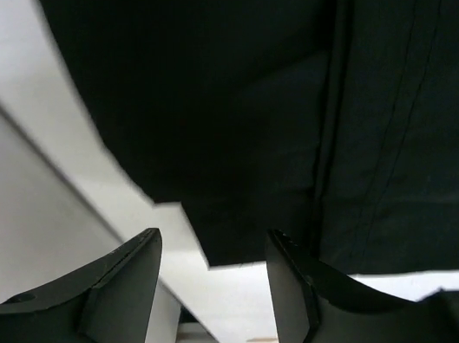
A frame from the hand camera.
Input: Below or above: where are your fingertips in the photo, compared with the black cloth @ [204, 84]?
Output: below
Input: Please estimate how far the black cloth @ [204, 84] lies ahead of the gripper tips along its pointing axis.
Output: about 0.7 in
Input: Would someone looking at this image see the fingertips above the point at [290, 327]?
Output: yes
